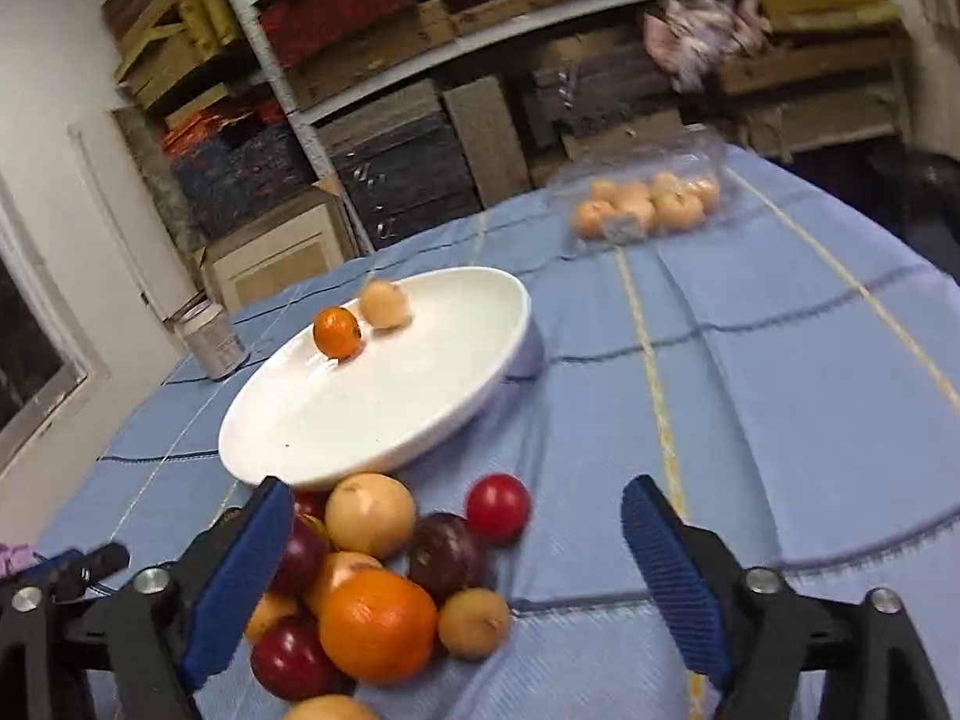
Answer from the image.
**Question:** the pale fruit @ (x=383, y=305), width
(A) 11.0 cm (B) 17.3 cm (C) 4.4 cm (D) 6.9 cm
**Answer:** C

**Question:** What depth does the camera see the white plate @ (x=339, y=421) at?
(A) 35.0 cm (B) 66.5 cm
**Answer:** A

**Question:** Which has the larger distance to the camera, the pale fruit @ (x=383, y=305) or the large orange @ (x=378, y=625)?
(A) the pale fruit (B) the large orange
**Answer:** A

